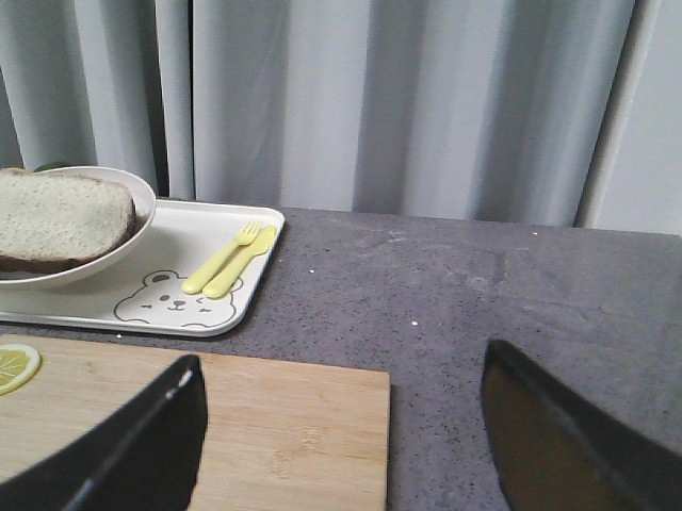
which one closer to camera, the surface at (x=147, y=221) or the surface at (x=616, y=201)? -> The surface at (x=147, y=221).
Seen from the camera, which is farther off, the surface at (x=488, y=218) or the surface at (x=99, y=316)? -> The surface at (x=488, y=218).
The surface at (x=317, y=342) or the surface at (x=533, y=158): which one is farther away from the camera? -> The surface at (x=533, y=158).
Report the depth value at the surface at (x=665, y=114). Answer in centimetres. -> 62.8 centimeters.
